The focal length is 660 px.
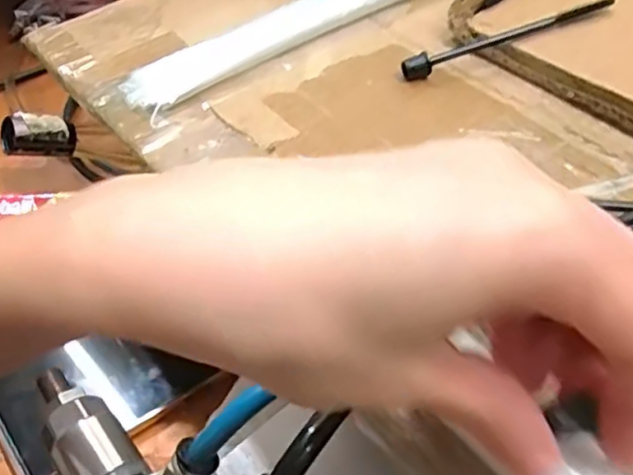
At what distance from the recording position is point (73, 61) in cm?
32.9

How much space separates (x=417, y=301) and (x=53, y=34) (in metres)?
0.295

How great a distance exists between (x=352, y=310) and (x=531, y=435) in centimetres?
6.6

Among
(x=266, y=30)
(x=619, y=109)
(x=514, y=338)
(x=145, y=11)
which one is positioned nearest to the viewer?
(x=514, y=338)

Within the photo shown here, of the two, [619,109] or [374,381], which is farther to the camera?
[619,109]

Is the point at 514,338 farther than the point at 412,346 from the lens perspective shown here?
Yes

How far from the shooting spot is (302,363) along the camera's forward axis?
0.131m

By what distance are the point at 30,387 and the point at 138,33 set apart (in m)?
0.197

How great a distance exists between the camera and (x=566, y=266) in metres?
0.136

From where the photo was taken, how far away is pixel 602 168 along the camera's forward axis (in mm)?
282

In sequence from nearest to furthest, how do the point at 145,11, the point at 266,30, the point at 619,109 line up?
the point at 619,109 < the point at 266,30 < the point at 145,11

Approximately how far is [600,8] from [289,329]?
27.5cm

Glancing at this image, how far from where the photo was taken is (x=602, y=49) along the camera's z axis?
1.045 ft

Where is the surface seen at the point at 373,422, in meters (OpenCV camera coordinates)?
(0.016, 0.055, 0.206)

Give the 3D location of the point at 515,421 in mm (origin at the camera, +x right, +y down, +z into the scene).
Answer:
(45, 43, 167)

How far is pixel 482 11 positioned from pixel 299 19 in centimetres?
9.2

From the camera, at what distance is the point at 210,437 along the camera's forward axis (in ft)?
0.690

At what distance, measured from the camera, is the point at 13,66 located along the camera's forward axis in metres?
0.527

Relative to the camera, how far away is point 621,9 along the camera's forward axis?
332mm

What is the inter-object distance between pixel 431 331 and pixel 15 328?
0.090 metres

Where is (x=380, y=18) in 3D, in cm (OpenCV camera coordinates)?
(3.2, -11.7, 35.8)

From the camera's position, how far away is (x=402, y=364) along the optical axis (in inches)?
5.50

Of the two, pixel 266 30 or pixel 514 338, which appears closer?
pixel 514 338
